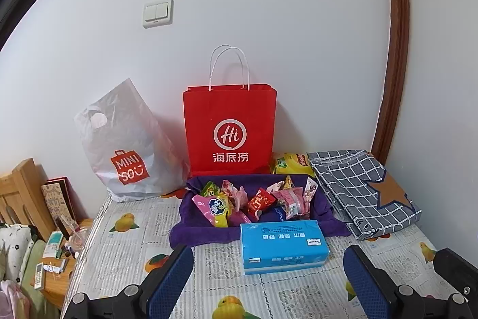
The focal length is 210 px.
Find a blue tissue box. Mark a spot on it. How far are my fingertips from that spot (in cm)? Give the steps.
Where the fingertips would meet: pixel (267, 244), depth ≈ 13.1 cm
Blue tissue box: pixel (284, 246), depth ≈ 35.5 cm
Ahead = object depth - fingertip depth = 35.5 - 13.1 = 22.4 cm
Right of the fingertips ≈ 2.9 cm
Down from the fingertips ≈ 6.3 cm
Total distance = √(ahead² + right² + down²) = √(22.4² + 2.9² + 6.3²) = 23.4 cm
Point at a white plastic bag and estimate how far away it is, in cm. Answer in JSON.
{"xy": [127, 149], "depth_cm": 40.9}
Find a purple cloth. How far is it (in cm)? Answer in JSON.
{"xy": [193, 230], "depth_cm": 39.8}
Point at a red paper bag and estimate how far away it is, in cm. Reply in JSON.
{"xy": [229, 121], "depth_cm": 49.4}
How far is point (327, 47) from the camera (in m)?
0.534
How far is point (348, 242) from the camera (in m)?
0.444
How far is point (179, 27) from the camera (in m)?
0.411
